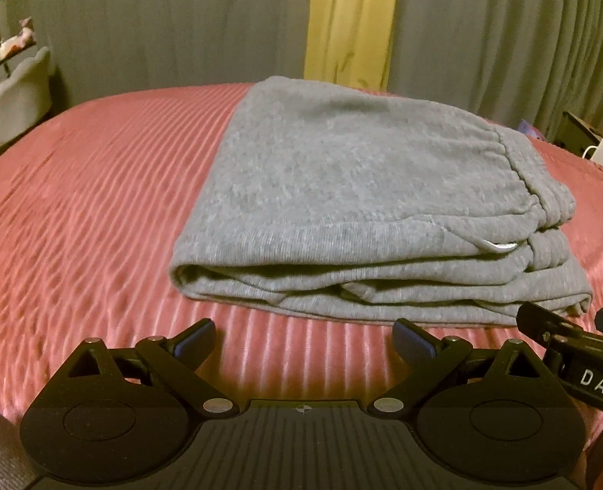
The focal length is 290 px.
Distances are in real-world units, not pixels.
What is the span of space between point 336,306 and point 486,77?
3.788 ft

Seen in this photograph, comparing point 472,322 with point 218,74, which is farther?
point 218,74

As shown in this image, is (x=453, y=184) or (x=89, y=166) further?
(x=89, y=166)

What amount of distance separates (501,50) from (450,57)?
236 mm

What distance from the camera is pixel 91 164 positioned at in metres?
0.290

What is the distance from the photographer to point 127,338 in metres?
0.158

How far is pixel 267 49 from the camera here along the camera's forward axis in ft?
2.720

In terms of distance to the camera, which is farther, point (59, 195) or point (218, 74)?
point (218, 74)

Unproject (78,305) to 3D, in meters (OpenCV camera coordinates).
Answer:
(-0.169, 0.044, 0.169)

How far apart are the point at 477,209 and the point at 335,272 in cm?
11.2

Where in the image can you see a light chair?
(19,100)

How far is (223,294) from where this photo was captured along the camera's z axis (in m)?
0.168

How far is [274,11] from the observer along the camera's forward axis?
726mm

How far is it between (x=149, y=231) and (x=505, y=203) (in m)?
0.285

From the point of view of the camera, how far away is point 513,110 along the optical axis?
0.885 meters

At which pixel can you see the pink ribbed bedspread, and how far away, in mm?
(89, 209), 237 mm

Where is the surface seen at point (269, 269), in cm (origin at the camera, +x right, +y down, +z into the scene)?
(-1.8, 1.4, 16.1)

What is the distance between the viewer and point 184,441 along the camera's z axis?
47 mm

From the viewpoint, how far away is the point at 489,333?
18.0 centimetres
